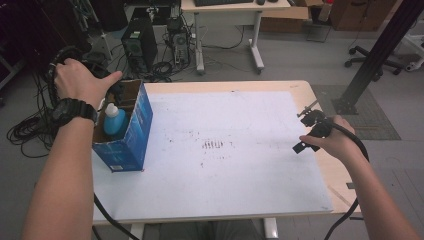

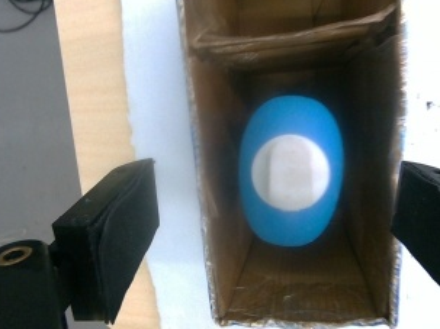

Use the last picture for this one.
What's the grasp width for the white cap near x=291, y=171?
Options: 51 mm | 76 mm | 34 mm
34 mm
